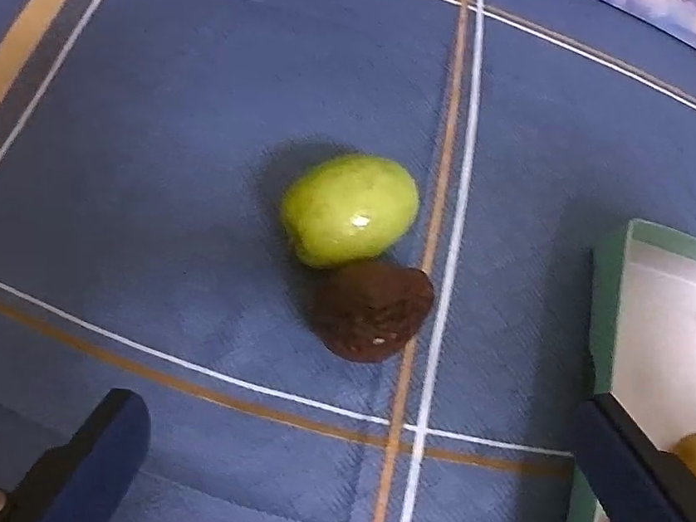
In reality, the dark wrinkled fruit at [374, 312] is 4.4 cm wide.
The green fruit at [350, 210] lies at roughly 17.0 cm from the camera.
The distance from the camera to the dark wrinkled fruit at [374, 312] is 16.2 cm.
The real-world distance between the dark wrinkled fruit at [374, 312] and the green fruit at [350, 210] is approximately 3.5 cm.
